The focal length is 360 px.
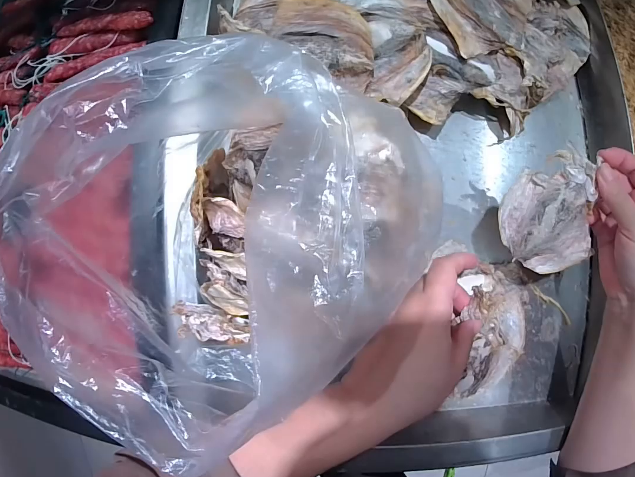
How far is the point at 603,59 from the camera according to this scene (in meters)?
0.29

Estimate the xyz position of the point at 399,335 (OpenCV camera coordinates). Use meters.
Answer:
(0.055, 0.064, 0.230)

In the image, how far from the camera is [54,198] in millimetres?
149

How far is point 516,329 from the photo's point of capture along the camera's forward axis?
303mm

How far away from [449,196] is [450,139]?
5.7cm

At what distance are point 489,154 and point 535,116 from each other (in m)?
0.07

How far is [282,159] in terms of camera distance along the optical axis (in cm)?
14.9

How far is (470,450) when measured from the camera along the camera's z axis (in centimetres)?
26.3

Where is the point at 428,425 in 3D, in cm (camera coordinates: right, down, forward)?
(11.3, 18.6, 31.8)

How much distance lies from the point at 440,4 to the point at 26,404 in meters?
0.62

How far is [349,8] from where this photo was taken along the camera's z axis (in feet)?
0.84

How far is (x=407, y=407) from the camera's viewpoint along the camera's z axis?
7.87 inches

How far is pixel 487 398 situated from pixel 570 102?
1.104 feet

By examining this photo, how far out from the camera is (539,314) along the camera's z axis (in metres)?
0.32

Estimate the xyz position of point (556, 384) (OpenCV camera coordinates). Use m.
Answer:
(0.269, 0.157, 0.317)

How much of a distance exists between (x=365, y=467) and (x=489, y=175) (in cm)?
29.7

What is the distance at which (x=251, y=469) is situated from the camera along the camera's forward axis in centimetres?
21.2
